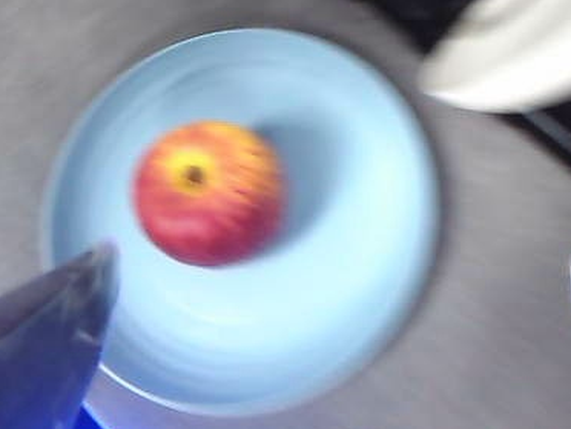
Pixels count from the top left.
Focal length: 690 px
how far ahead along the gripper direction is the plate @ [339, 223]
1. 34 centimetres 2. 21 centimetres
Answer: 2
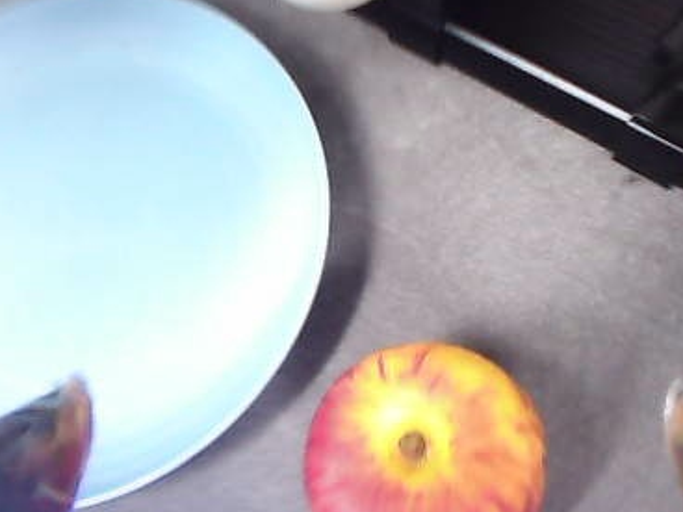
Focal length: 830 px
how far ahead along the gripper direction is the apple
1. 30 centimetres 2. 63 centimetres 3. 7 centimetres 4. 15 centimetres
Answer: 3
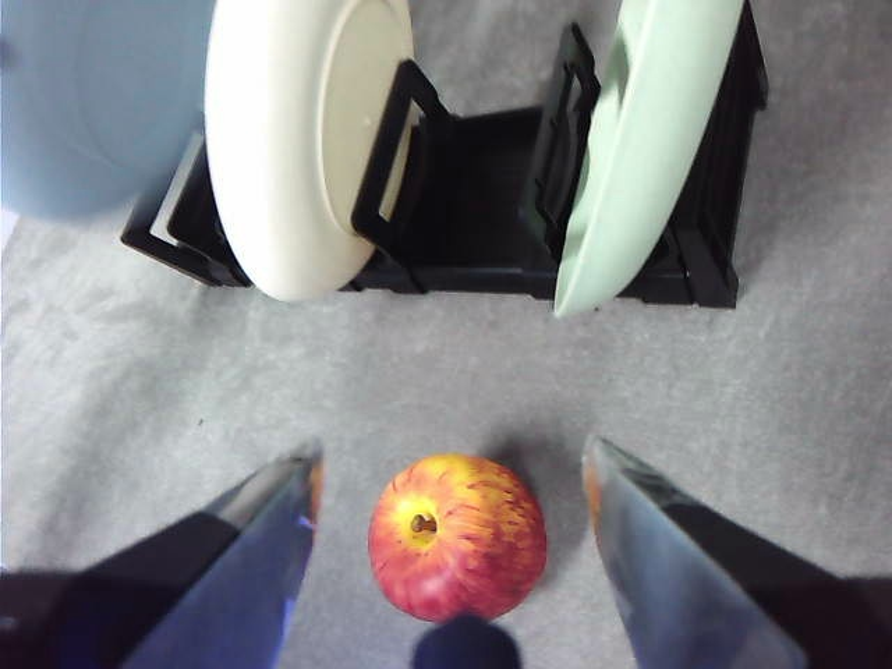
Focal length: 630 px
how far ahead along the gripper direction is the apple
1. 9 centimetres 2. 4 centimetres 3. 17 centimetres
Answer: 1
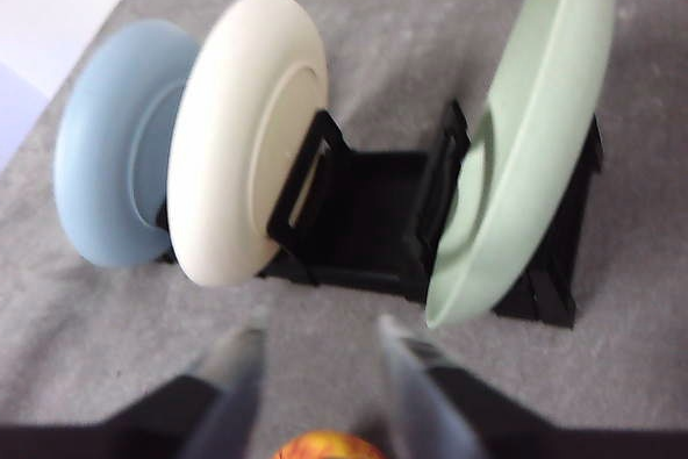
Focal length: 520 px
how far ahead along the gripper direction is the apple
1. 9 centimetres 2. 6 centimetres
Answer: 1
